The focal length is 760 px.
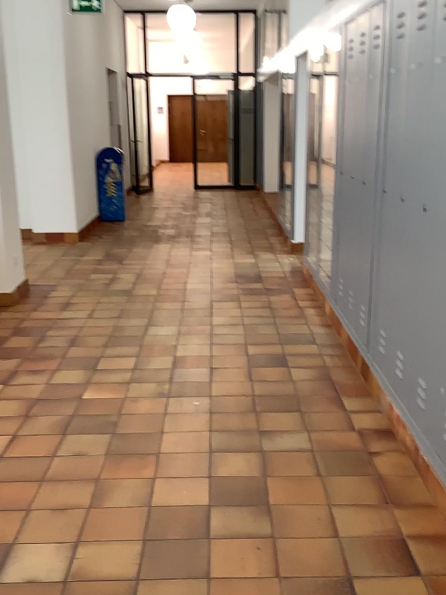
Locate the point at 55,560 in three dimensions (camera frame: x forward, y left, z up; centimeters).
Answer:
(272, 61, -95)

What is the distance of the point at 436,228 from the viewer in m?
3.13

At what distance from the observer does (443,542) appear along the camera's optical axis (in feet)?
9.24

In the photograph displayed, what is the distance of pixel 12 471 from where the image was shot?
11.2ft

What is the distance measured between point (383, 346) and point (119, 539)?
1.90 m

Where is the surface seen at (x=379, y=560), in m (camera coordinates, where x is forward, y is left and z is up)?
(2.70, -0.57, -0.95)

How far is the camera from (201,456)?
11.7 ft

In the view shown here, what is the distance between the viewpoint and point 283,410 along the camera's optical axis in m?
4.10

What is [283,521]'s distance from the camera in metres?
2.98

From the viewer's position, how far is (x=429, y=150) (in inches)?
127

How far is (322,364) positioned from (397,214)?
136cm

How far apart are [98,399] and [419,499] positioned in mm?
1904

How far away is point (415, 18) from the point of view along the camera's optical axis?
3432 millimetres

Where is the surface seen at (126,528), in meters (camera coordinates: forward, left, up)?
(2.94, 0.38, -0.90)

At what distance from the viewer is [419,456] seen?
11.2 ft
